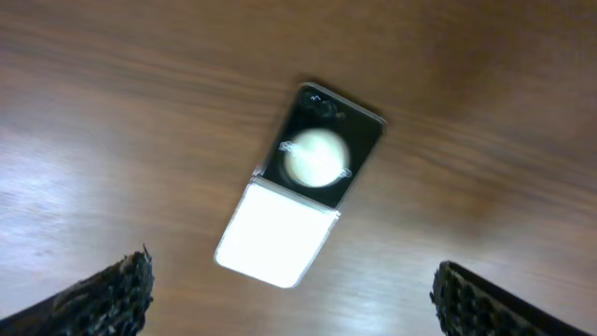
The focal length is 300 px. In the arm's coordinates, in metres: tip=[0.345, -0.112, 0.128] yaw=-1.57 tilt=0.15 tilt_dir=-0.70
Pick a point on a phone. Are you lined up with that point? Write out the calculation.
Phone: at (286, 213)
Where the gripper would land: (279, 151)
Error right in the picture ~ 0.006 m
Error up in the picture ~ -0.053 m
Picture right, in the arm's axes = (cos(yaw), sin(yaw)) = (cos(-1.57), sin(-1.57)) = (0.001, -1.000)
Picture up, in the arm's axes = (-sin(yaw), cos(yaw)) = (1.000, 0.001)
Move = error right * picture right + error up * picture up = 0.006 * (0.001, -1.000) + (-0.053) * (1.000, 0.001) = (-0.053, -0.006) m
Goal = tip + move = (0.345, -0.112) + (-0.053, -0.006) = (0.292, -0.118) m
Distance to move = sqrt((-0.053)**2 + (-0.006)**2) = 0.053 m
Lined up (within 0.02 m)? 0.053 >= 0.02, so no
